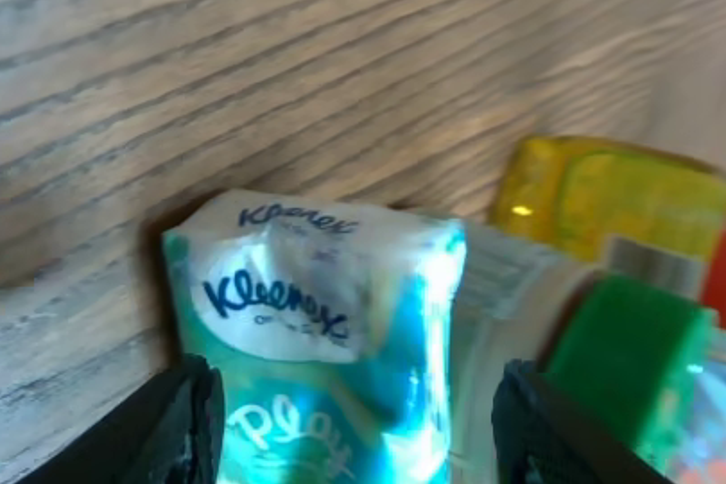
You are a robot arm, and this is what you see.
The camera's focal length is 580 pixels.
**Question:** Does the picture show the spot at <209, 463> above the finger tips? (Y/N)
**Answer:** N.

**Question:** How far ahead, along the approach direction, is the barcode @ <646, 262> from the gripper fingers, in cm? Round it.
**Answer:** About 9 centimetres, forward only.

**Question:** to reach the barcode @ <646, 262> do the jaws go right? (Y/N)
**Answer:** Y

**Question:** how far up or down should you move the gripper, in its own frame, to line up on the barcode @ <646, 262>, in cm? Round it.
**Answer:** You'd move 4 centimetres down.

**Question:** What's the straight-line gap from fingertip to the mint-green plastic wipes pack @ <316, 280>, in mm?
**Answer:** Approximately 18 millimetres.

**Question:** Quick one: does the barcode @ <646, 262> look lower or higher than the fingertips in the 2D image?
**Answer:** The barcode @ <646, 262> is higher in the 2D image.

